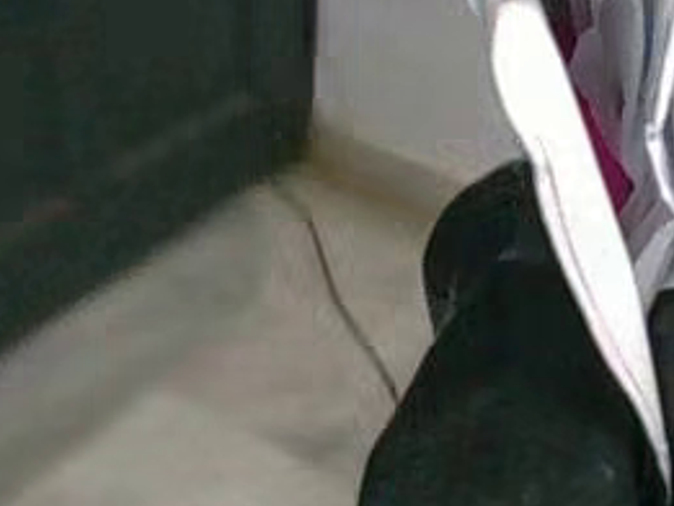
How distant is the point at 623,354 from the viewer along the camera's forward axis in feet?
0.193

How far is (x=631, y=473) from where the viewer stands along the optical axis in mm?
57

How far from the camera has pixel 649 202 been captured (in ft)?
0.220

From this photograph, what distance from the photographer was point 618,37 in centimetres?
7.2
